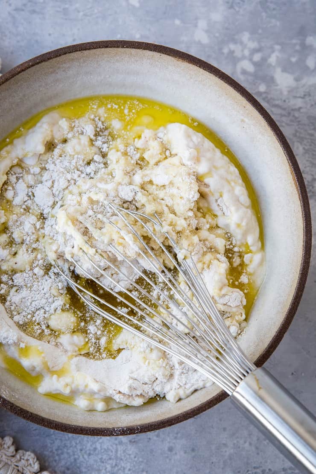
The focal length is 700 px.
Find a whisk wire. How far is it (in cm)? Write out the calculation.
Position in the image: (176, 305)
Edge pixels: (82, 223), (241, 379)
Size in pixels = √((241 − 82)² + (379 − 223)²) = 223 px
Physical size ≈ 13.5 cm
Distance from the camera = focal length × physical size ÷ size in pixels = 700 × 13.5 ÷ 223 = 42.4 cm
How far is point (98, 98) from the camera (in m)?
0.464
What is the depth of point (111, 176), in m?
0.441
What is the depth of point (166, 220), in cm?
42.9
